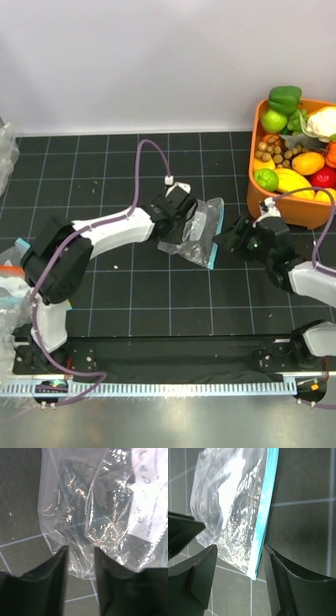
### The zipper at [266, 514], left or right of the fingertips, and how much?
1.4 inches to the right

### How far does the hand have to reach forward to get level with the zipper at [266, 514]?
Approximately 2.3 inches

